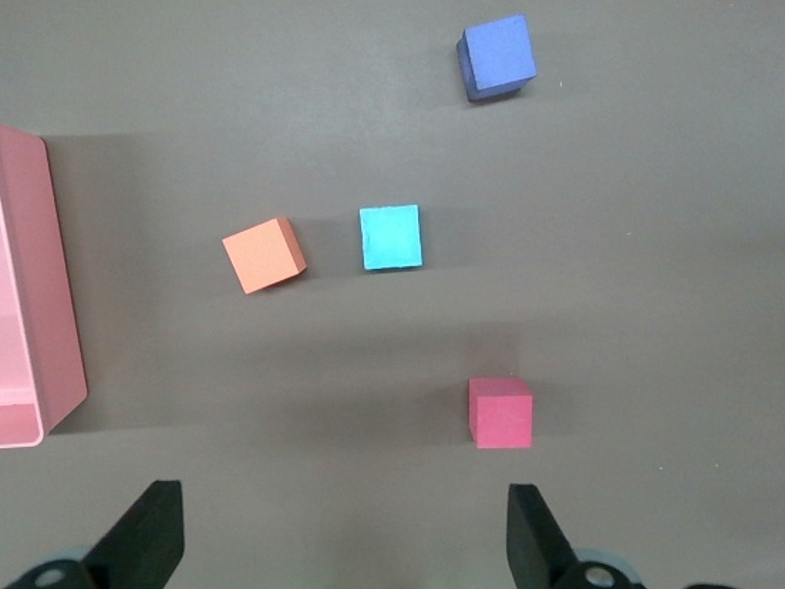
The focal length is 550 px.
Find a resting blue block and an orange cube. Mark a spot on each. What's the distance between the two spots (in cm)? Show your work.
Resting blue block: at (494, 50), depth ≈ 52.5 cm
Orange cube: at (266, 256), depth ≈ 55.5 cm
Difference across the image ≈ 29.7 cm
Depth difference = 55.5 - 52.5 = 3.0 cm
Distance = √(difference across the image² + depth difference²) = √(29.7² + 3.0²) = 29.9 cm
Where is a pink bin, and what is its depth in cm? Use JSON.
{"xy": [3, 370], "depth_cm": 63.5}
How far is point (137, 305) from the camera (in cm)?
62.5
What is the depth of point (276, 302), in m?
0.624
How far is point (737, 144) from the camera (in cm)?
59.4
